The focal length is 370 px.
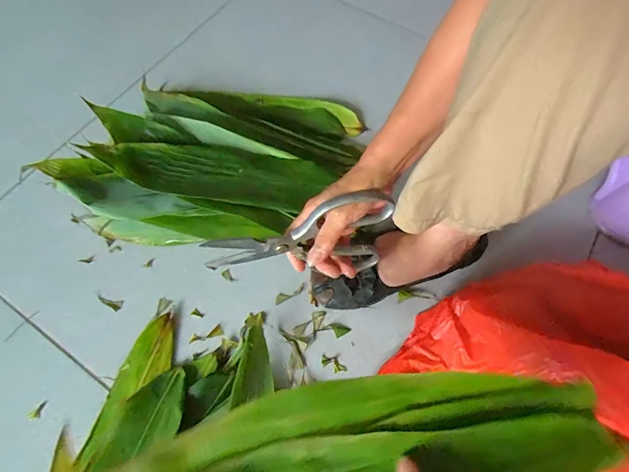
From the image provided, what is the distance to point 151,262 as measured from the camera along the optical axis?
1.740 feet

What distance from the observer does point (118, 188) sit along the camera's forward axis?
509 millimetres

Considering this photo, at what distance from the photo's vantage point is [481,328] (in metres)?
0.443

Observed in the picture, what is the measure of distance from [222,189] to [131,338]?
0.768ft

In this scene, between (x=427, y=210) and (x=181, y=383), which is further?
(x=181, y=383)

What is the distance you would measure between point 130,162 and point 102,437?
0.345 m

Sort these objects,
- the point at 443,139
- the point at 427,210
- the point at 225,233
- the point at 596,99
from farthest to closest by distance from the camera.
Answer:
the point at 225,233 > the point at 427,210 > the point at 443,139 > the point at 596,99

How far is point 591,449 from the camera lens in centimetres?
26.0

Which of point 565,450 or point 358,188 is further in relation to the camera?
point 358,188

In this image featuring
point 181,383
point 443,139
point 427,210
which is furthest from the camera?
point 181,383

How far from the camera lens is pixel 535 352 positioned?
0.383m

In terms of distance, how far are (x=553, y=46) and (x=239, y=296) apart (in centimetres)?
44.4

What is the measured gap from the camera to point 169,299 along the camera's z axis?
1.672ft

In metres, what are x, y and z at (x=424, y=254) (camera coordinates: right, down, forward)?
(0.129, 0.021, 0.428)

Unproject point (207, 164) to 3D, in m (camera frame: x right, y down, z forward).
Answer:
(-0.154, -0.102, 0.525)

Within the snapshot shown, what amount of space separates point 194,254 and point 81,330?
0.176 metres

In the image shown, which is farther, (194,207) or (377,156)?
(194,207)

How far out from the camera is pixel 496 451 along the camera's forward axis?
269mm

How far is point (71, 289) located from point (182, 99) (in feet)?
1.112

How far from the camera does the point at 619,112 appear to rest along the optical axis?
176 mm

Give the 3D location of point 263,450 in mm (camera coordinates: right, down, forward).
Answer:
(-36, 152, 260)

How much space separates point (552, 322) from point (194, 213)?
44.4cm

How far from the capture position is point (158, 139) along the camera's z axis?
0.540m
